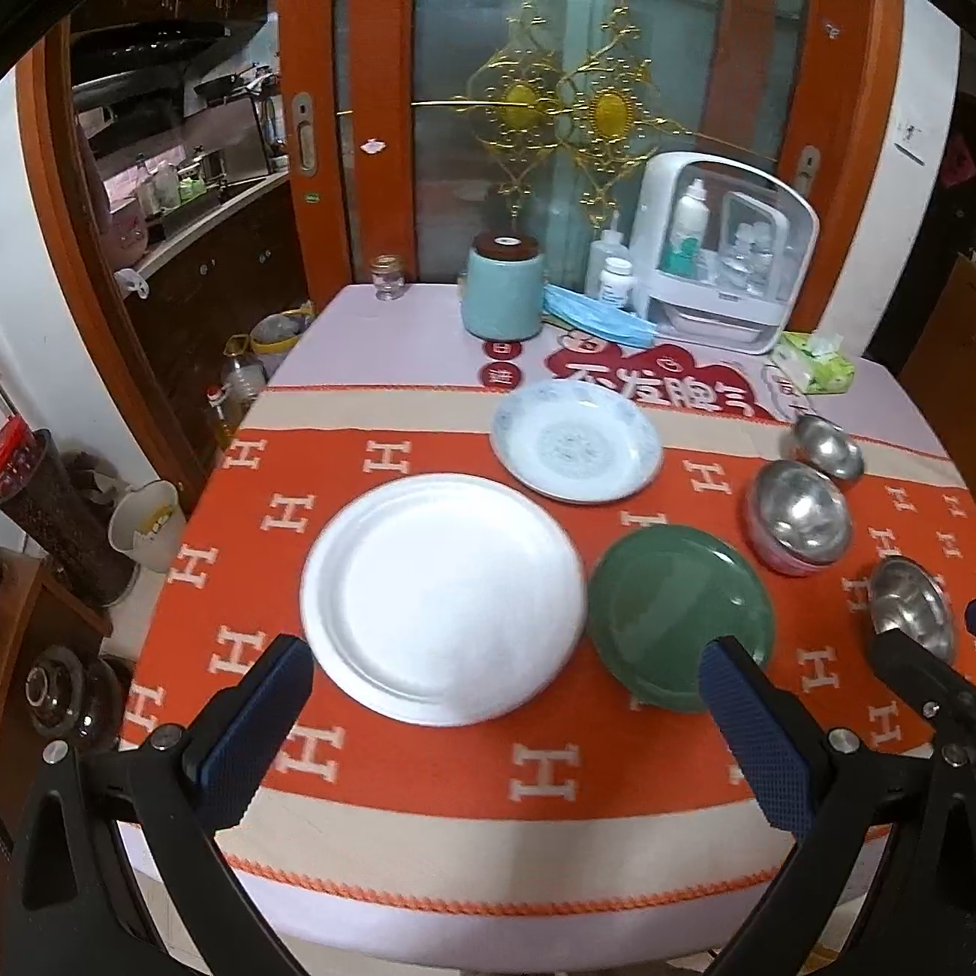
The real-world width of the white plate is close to 23 cm.
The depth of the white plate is 37 cm.
